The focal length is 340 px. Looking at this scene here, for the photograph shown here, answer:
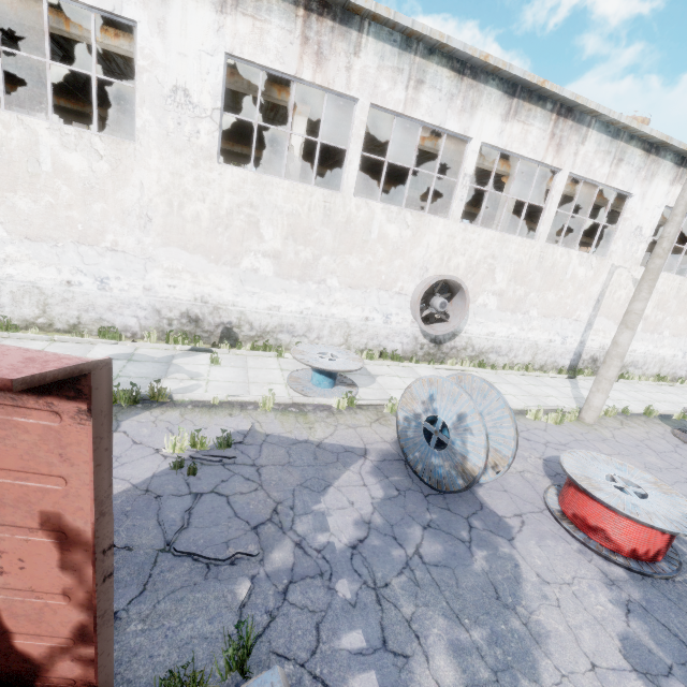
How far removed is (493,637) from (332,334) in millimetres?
9362

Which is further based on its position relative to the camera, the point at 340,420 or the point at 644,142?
the point at 644,142

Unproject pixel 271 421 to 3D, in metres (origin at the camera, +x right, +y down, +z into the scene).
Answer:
(-1.59, 1.71, 7.53)

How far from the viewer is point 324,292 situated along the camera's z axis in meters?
11.7

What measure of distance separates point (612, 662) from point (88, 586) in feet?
18.1

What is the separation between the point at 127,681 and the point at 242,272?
9.39 m

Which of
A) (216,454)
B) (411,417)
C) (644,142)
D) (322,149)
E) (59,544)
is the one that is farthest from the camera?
(322,149)

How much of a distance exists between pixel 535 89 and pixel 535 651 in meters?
14.7

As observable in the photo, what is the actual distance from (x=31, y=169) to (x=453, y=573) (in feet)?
41.0

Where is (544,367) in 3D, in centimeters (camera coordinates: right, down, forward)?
(934, 112, 1594)

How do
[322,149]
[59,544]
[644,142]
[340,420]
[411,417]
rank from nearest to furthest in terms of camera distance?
[59,544] < [411,417] < [340,420] < [644,142] < [322,149]

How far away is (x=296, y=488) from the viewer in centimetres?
571

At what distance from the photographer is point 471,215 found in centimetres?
3231

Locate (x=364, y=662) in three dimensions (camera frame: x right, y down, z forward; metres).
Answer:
(0.21, 3.27, 3.52)

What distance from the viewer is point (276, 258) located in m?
10.9

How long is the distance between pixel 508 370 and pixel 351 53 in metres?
12.4

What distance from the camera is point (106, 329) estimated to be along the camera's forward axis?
33.4 feet

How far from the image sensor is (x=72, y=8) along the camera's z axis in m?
12.4

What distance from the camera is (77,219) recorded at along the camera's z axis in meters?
9.12

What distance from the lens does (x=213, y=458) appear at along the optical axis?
5918mm

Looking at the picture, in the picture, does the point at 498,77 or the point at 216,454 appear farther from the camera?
the point at 498,77

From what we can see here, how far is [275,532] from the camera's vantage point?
15.8 ft

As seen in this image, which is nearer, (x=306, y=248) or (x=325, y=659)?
(x=325, y=659)
